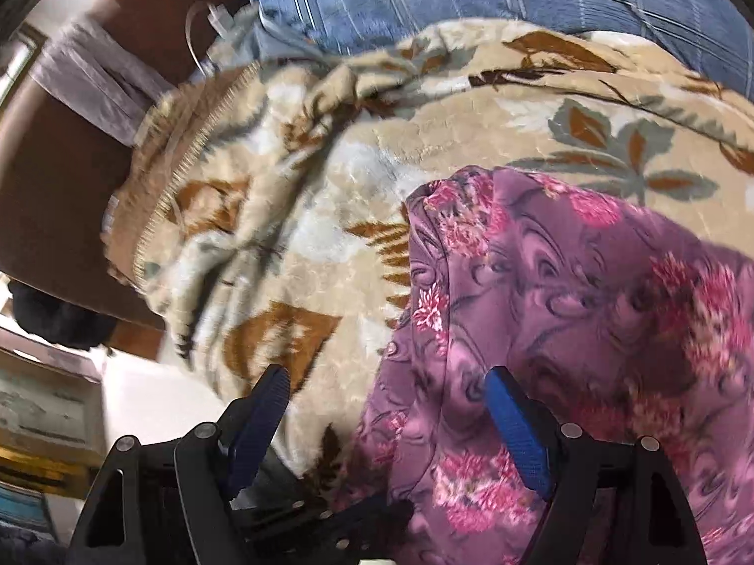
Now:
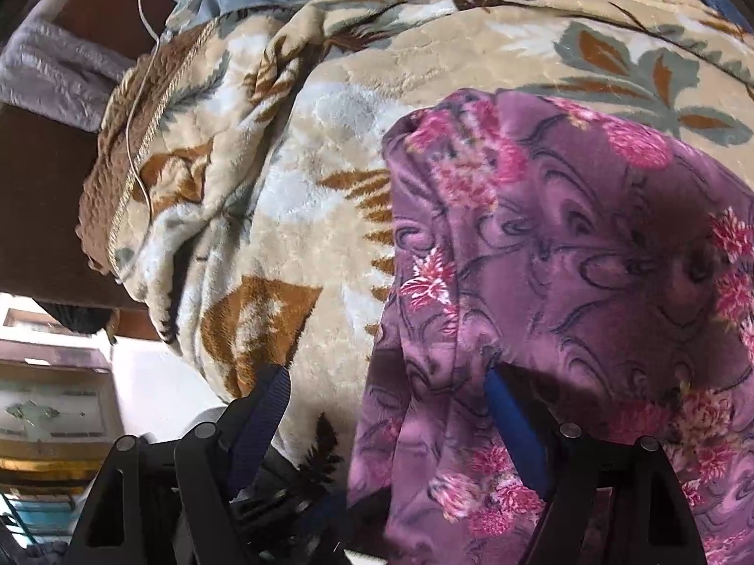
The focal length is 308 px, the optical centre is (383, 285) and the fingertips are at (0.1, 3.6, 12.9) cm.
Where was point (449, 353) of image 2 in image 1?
[440, 371]
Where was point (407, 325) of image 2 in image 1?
[415, 344]
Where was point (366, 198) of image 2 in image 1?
[385, 246]
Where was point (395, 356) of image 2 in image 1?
[404, 366]
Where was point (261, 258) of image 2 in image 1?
[289, 287]
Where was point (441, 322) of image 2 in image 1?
[434, 345]
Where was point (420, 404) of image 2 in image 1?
[420, 407]
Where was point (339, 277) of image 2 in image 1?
[357, 309]
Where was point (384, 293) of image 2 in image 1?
[396, 322]
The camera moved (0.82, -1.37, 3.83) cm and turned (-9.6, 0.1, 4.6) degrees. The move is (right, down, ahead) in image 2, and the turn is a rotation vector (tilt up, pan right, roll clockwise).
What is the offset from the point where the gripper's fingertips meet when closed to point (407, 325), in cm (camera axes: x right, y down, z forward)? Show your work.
Same point in image 1: (415, 344)
Lens distortion: small
Without the rotation = (415, 344) rotated by (9.6, -0.1, -4.6) degrees = (416, 289)
Parallax in y = 289 - 325 = -36 px
Pixels from centre = 289 - 285 = 4 px
Depth = (focal length · move down - pixels from centre · move ahead) / parallax = (308 · (-1.37) - 4 · 3.83) / (-36) = (-421.96 - 15.32) / (-36) = -437.28 / (-36) = 12.1 cm
Right of the camera = (x - centre x) · depth / focal length = (407 - 383) · 12.1 / 308 = 0.9 cm
Down from the camera = (y - centre y) · depth / focal length = (325 - 285) · 12.1 / 308 = 1.6 cm
From the fingertips = (right, down, depth) - fingertips = (0.9, 1.6, 12.1) - (0.1, 3.6, 12.9) = (0.8, -2.0, -0.8) cm
Would closing now pinch that exact spot? no
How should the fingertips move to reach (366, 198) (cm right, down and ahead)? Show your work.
Same point in image 1: (385, 246)
Lens distortion: too large to triangulate
Depth ≈ 18.6 cm
Right of the camera ≈ -1.1 cm
Down from the camera ≈ -5.4 cm
From the fingertips = (right, down, depth) - fingertips = (-1.1, -5.4, 18.6) - (0.1, 3.6, 12.9) = (-1.2, -9.0, 5.7) cm
Would closing now pinch that exact spot? no
